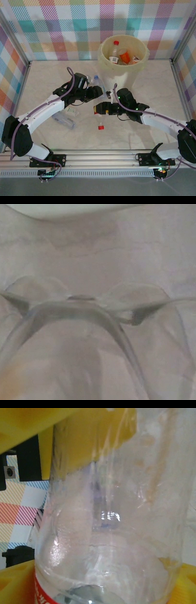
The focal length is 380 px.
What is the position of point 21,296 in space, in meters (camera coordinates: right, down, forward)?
(-0.062, -0.005, 0.308)

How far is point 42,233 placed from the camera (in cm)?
33.0

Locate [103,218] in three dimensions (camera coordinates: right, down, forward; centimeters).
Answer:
(0.5, -8.2, 39.0)

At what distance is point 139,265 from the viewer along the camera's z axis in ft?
1.403

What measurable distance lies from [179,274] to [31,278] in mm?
231

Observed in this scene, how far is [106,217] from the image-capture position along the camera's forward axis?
0.393 meters

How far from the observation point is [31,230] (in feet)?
1.054

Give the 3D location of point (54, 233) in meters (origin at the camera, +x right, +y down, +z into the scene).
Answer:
(-0.039, -0.060, 0.340)

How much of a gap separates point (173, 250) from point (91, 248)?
0.146 m

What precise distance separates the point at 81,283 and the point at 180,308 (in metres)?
0.159

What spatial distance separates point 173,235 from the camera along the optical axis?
48.2cm

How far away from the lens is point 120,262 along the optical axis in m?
0.404

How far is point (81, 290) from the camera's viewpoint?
0.359 m

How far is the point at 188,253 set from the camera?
508mm

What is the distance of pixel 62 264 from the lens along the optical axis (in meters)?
0.344
